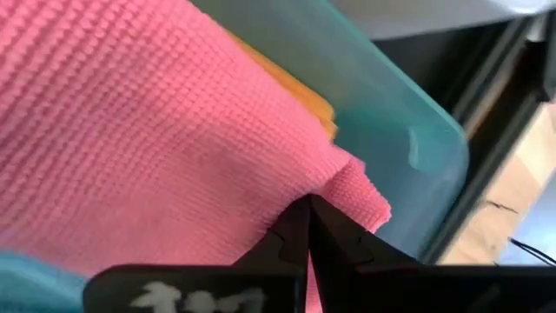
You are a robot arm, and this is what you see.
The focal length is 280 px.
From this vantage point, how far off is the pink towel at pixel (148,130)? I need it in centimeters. 7.9 centimetres
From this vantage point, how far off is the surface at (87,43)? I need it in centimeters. 6.6 centimetres
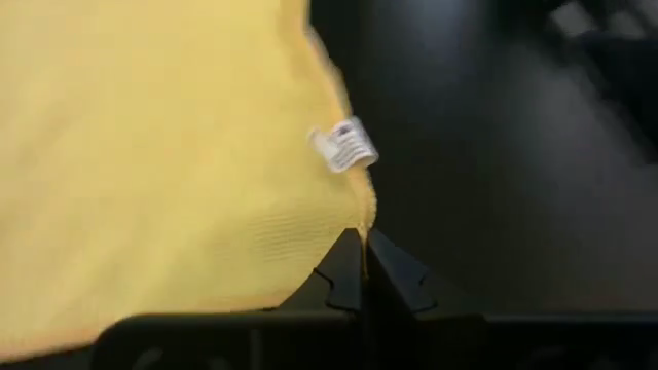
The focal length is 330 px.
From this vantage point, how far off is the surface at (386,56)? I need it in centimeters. 18.9 centimetres
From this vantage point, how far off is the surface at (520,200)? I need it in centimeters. 15.2 centimetres
